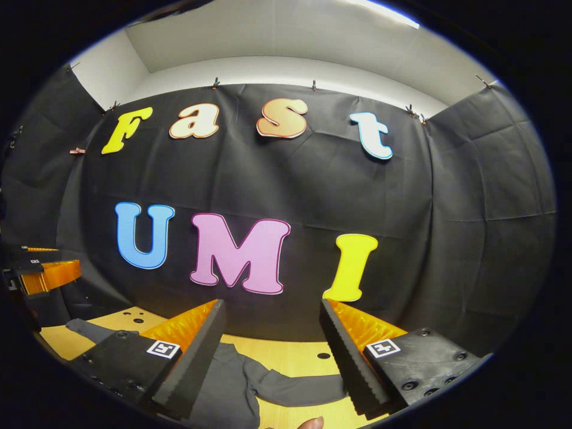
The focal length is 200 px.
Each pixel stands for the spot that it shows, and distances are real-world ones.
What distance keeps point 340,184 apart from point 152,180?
2.422ft

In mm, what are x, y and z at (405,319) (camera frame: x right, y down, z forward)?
(533, 504, 585)

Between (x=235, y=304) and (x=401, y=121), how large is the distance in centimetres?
126.6

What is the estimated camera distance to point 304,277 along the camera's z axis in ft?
2.15

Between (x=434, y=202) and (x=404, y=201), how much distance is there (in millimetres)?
179

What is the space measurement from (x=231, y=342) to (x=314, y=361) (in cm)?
36.2

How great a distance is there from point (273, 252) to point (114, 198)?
761 mm

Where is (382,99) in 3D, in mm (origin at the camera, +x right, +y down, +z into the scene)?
(605, -790, 845)

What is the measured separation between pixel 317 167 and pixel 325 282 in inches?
18.87

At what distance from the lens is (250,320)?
66.7 centimetres

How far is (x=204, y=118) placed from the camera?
2.294ft

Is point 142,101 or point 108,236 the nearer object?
point 108,236

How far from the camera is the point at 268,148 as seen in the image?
0.68 m

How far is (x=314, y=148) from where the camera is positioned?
2.249 ft

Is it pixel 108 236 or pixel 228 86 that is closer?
pixel 108 236

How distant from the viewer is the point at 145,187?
2.014 ft

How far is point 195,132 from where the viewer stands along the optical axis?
68.4 cm

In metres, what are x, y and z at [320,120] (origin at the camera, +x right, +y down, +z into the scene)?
(0.157, -0.459, 0.721)

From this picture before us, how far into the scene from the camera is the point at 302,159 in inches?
26.59

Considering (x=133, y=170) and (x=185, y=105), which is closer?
(x=133, y=170)

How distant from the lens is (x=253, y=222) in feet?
2.15
